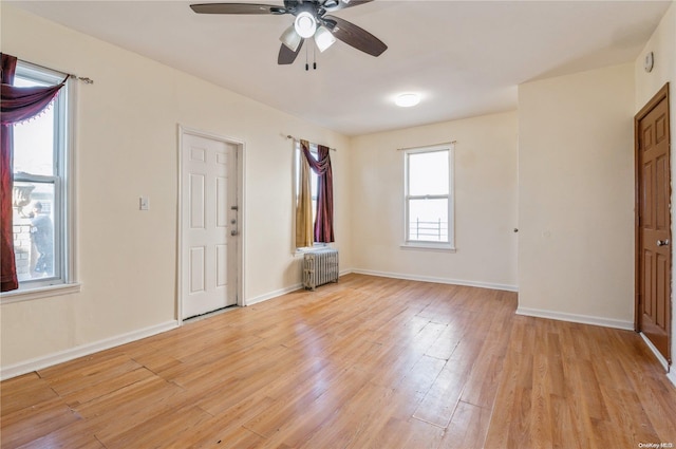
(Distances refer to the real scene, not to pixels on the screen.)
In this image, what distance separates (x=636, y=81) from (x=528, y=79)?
0.96m

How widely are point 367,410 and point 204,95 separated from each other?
11.6ft

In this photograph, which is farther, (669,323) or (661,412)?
(669,323)

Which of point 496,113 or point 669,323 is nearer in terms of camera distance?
point 669,323

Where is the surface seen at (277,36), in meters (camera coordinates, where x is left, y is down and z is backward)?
(0.52, -1.62, -2.69)

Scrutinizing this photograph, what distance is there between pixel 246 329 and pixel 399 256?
10.9 ft

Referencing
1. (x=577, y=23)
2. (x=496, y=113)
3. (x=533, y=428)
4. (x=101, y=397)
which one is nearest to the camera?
(x=533, y=428)

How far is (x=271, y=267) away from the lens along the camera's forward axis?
447 centimetres

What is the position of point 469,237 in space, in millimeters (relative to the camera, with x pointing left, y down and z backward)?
(-2143, 207, -5074)

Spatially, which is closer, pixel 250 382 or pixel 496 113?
pixel 250 382

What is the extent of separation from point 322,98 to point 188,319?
124 inches

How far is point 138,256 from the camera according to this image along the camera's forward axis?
2.99 metres

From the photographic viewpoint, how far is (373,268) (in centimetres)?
609

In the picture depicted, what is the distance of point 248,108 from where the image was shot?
4090 mm

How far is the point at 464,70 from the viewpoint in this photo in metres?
3.30

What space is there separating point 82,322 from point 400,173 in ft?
15.9

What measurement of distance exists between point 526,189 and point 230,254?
3706 millimetres

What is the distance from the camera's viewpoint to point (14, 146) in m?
2.30

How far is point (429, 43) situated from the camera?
2789 millimetres

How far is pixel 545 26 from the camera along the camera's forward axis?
8.36 ft

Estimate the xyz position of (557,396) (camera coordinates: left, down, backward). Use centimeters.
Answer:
(-142, 111, -201)

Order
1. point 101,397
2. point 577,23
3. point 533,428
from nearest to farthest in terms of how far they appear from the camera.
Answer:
1. point 533,428
2. point 101,397
3. point 577,23

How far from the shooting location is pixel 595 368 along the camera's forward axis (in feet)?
7.82
